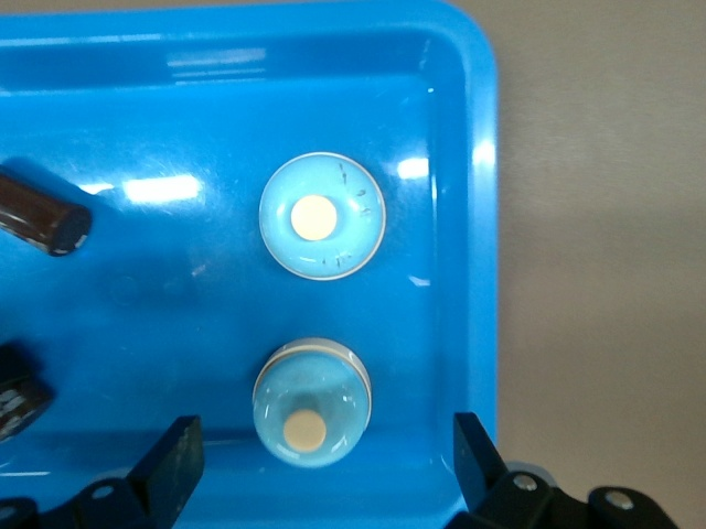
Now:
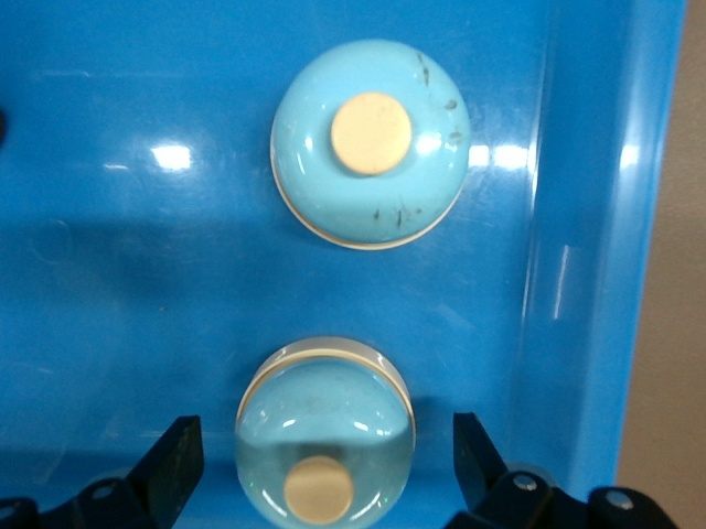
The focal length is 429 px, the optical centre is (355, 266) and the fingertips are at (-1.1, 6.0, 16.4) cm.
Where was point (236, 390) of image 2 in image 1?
[252, 380]
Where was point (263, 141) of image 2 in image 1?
[254, 215]
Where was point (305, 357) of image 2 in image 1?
[292, 352]
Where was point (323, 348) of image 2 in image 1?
[305, 345]
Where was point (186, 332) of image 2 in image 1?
[216, 343]
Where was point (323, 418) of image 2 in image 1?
[305, 387]
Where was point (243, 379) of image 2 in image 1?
[256, 373]
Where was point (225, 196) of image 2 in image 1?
[234, 251]
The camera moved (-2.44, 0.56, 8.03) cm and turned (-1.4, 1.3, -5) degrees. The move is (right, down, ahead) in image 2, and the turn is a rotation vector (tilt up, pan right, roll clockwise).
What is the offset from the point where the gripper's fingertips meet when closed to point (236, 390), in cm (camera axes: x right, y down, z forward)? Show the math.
Match in image 1: (252, 380)
Lens distortion: small
Corrected for the turn = (252, 380) rotated by (1.4, -1.3, 5) degrees = (233, 360)
Parallax in y = 360 - 390 = -30 px
Pixels from centre = 360 - 266 = 94 px
Depth = (focal length * move down - pixels from centre * move ahead) / parallax = (429 * 0.56 - 94 * 8.03) / (-30) = (240.24 - 754.82) / (-30) = -514.58 / (-30) = 17.2 cm
Right of the camera = (x - centre x) * depth / focal length = (236 - 355) * 17.2 / 429 = -4.8 cm
Down from the camera = (y - centre y) * depth / focal length = (390 - 266) * 17.2 / 429 = 5.0 cm
Offset = (right, down, depth) - fingertips = (-4.8, 5.0, 17.2) - (-1.1, 6.0, 16.4) = (-3.7, -1.0, 0.8) cm
Between the fingers? maybe
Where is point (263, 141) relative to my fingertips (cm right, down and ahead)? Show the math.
Match in image 1: (254, 215)
Lens distortion: small
Corrected for the turn = (254, 215) rotated by (1.4, -1.3, 5) degrees = (249, 195)
Parallax in y = 195 - 141 = 54 px
Pixels from centre = 195 - 266 = -71 px
Depth = (focal length * move down - pixels from centre * move ahead) / parallax = (429 * 0.56 - (-71) * 8.03) / 54 = (240.24 - (-570.13)) / 54 = 810.37 / 54 = 15.0 cm
Right of the camera = (x - centre x) * depth / focal length = (263 - 355) * 15.0 / 429 = -3.2 cm
Down from the camera = (y - centre y) * depth / focal length = (141 - 266) * 15.0 / 429 = -4.4 cm
Offset = (right, down, depth) - fingertips = (-3.2, -4.4, 15.0) - (-1.1, 6.0, 16.4) = (-2.1, -10.4, -1.4) cm
Between the fingers? no
